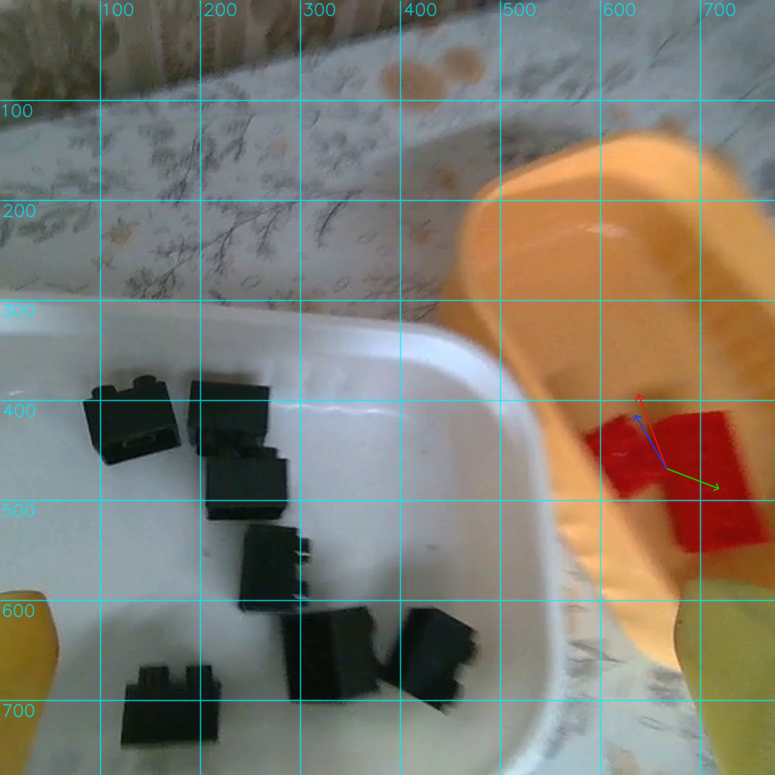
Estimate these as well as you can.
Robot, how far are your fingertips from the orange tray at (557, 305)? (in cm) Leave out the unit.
27.4
